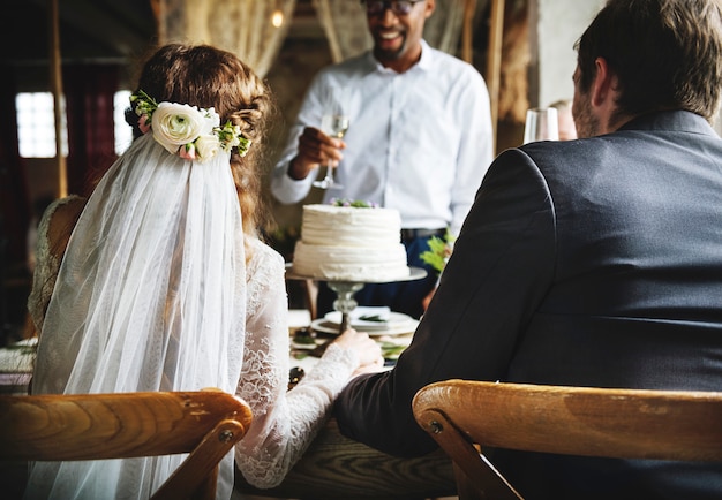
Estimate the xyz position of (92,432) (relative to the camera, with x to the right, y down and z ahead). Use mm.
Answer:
(-358, 244, 941)

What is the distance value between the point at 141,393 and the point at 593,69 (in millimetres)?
1044

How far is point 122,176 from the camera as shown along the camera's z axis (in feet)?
4.48

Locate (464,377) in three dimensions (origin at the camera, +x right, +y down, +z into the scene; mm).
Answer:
(181, 223, 1236)

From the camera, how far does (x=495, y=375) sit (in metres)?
1.26

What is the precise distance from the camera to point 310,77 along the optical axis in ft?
34.7

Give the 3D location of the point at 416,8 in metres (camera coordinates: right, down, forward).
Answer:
(0.26, -1.13, 3.29)

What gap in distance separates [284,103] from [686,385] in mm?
9884

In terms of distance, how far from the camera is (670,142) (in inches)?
50.5

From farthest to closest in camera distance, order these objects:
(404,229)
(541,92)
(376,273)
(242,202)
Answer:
(541,92) → (404,229) → (376,273) → (242,202)

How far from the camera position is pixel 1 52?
11.0 m

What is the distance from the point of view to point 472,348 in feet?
4.00

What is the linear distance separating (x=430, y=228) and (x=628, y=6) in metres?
2.07

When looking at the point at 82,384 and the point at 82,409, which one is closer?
the point at 82,409

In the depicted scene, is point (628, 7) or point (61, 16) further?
point (61, 16)

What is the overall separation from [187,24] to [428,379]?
5.10 meters

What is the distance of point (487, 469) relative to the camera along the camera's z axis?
106 cm

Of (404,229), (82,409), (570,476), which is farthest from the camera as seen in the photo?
(404,229)

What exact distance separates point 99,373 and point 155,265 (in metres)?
0.22

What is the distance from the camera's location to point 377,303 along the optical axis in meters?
3.22

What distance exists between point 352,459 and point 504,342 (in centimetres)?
45

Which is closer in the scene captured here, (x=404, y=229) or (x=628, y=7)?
(x=628, y=7)

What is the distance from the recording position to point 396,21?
3.29 metres
